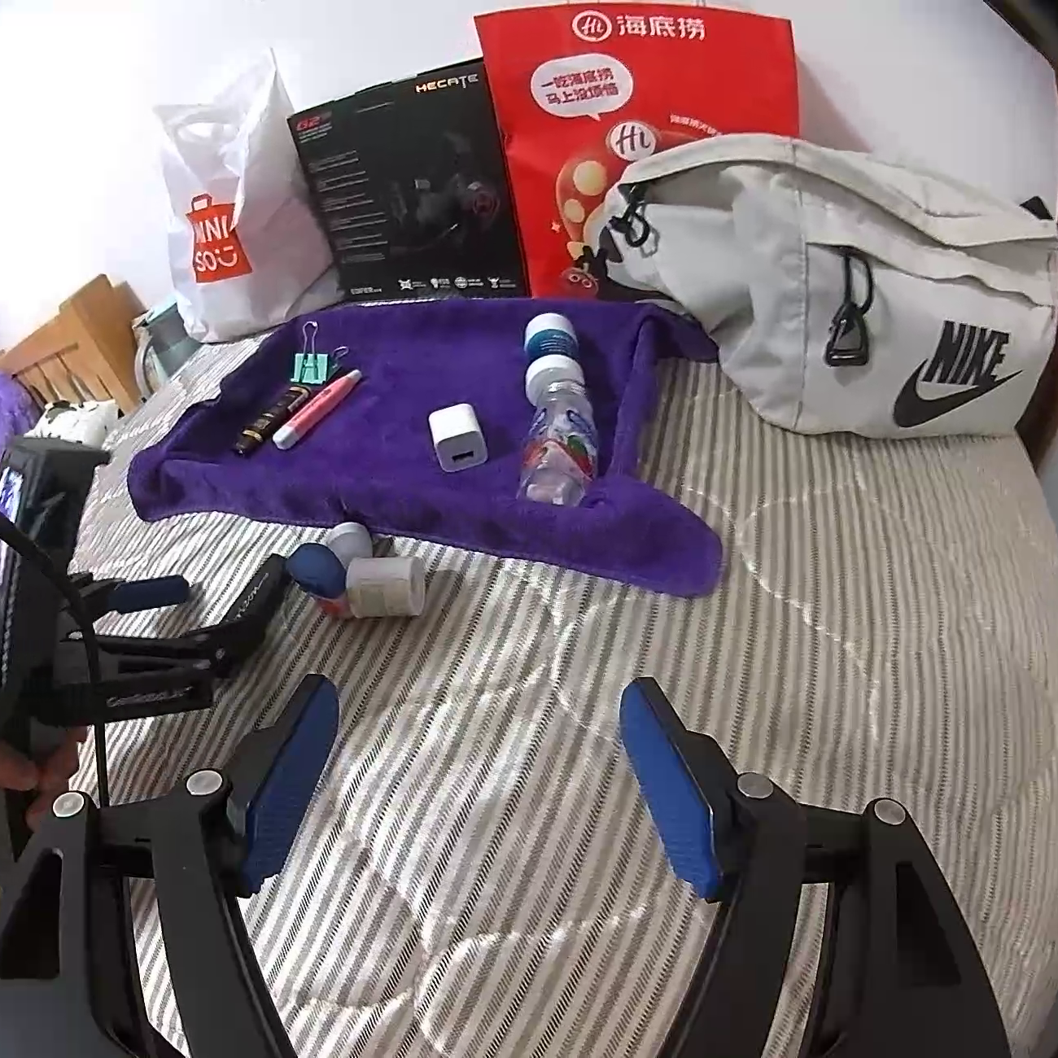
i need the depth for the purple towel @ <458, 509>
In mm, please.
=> About 230 millimetres.
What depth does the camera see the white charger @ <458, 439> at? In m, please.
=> About 0.273 metres.
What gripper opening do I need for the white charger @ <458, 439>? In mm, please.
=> About 27 millimetres.
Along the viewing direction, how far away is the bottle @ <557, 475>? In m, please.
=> About 0.231 metres.
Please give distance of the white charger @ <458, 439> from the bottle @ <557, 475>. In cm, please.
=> About 6.9 centimetres.
